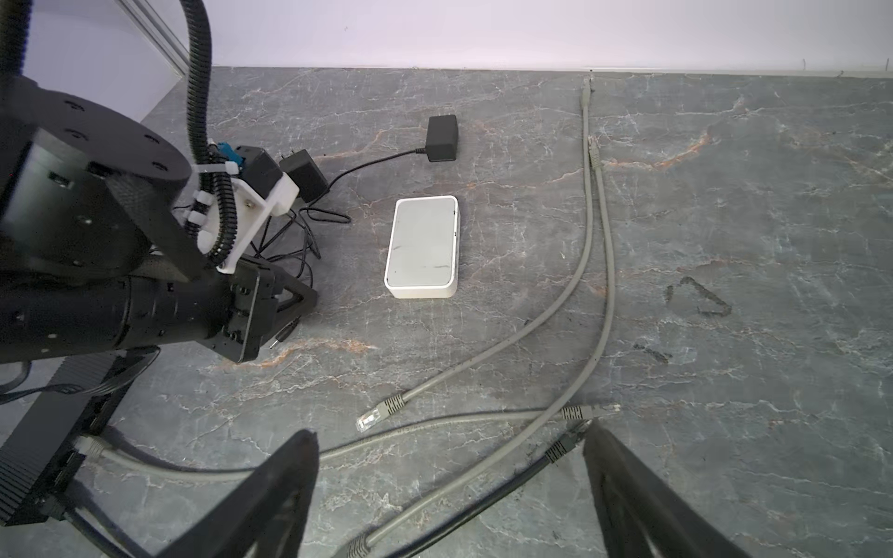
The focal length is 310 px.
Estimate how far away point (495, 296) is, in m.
0.304
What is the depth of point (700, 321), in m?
0.263
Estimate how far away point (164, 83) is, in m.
0.630
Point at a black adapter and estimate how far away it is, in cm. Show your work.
Pixel: (442, 142)
Edge pixels: (441, 116), (441, 161)
Apparent span = 161 - 116 = 45 px
Actual span ≈ 5.3 cm
Distance from the camera = focal length · actual span / apparent span = 310 · 5.3 / 45 = 36.5 cm
